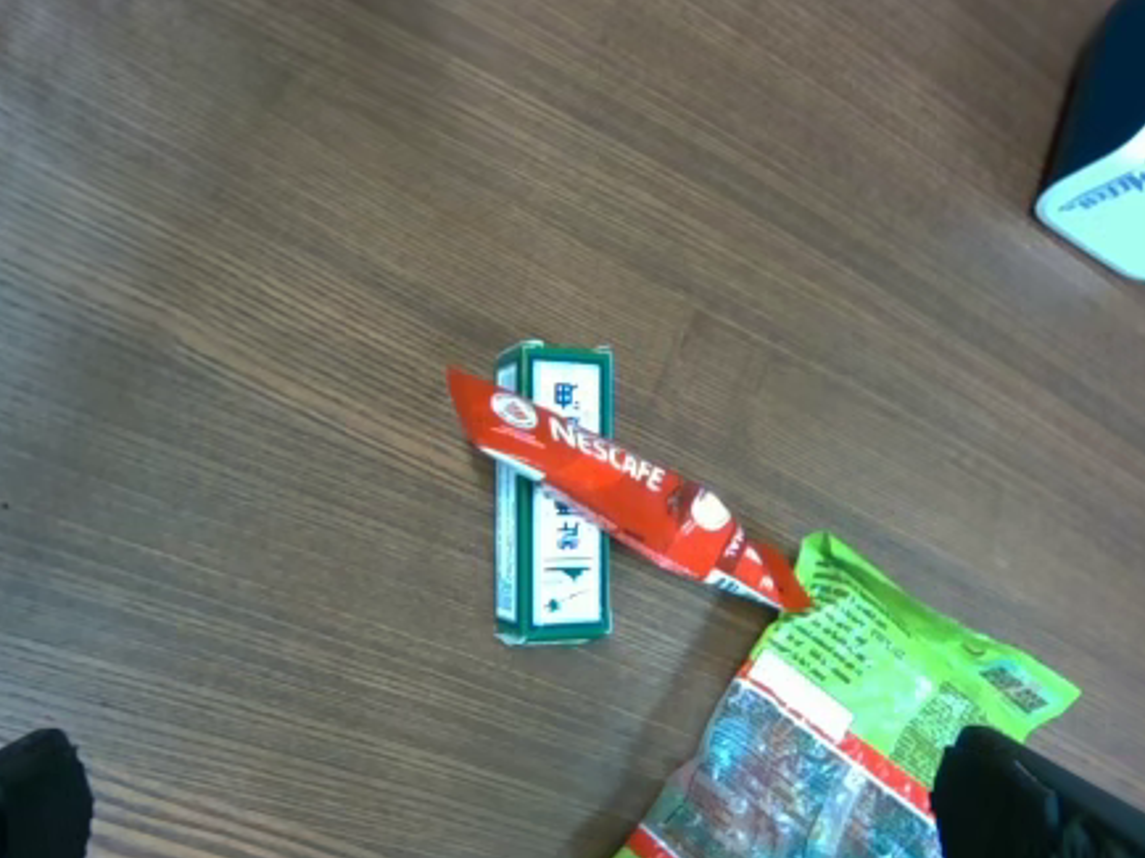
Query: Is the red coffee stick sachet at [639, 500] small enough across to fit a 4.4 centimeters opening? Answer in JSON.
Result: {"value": true}
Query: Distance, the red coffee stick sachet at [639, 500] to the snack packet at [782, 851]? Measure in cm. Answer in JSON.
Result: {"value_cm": 14.2}
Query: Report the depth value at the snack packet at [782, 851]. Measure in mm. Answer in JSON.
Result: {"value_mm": 307}
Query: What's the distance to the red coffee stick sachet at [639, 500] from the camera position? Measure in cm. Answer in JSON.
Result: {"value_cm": 28.0}
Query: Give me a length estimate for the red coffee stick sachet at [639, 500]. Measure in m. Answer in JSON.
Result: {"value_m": 0.151}
